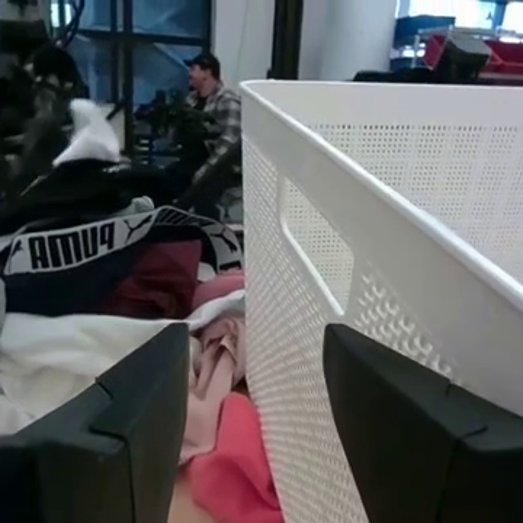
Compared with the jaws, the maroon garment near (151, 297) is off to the left.
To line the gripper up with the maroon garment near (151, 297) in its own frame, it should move 6.6 cm left and 10.7 cm down.
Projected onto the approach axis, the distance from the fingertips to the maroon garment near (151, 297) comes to 27.2 cm.
